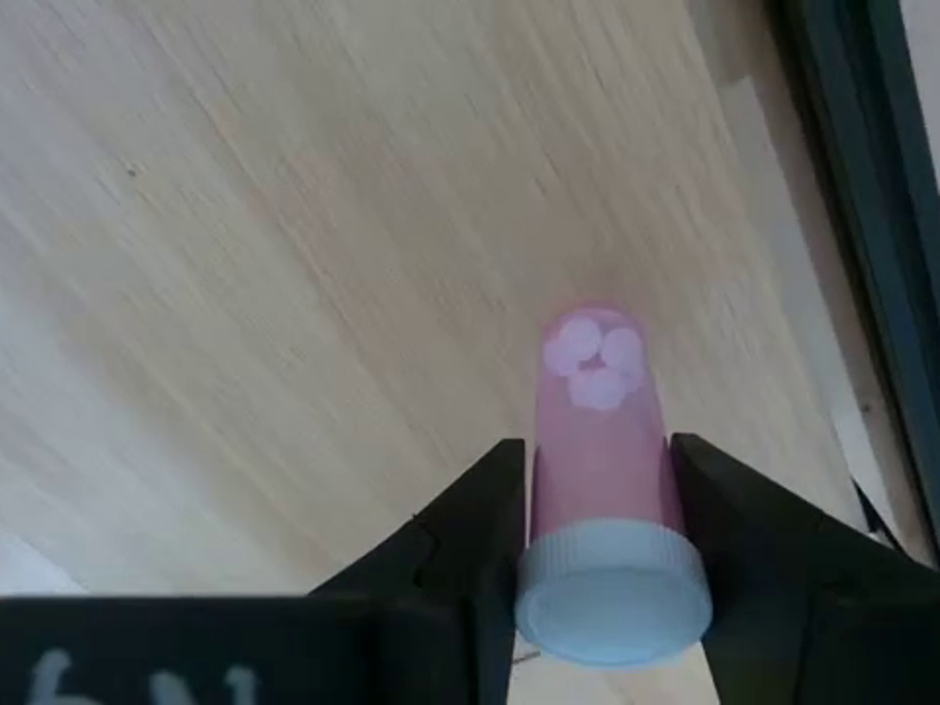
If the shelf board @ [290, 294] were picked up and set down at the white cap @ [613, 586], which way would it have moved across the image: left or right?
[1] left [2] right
2
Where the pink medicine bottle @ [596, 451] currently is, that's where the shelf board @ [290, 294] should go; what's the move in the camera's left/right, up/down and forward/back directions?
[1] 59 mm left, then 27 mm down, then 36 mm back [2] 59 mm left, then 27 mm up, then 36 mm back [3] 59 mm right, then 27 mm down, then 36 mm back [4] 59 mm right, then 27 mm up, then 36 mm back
3
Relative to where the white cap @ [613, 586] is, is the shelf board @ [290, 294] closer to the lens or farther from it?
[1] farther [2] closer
1
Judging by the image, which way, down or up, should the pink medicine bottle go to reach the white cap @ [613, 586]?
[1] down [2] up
1
